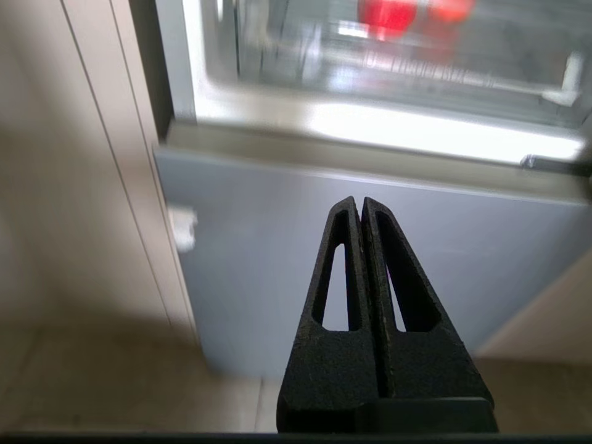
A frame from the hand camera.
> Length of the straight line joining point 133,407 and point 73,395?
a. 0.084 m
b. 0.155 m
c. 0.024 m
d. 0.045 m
b
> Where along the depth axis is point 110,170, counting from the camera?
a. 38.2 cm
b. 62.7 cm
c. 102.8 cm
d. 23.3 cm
b
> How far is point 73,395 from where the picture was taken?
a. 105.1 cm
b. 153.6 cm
a
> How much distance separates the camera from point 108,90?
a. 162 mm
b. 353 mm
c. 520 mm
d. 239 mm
c
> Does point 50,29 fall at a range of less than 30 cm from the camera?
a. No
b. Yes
a
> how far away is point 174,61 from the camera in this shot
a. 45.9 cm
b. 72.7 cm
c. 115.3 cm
a
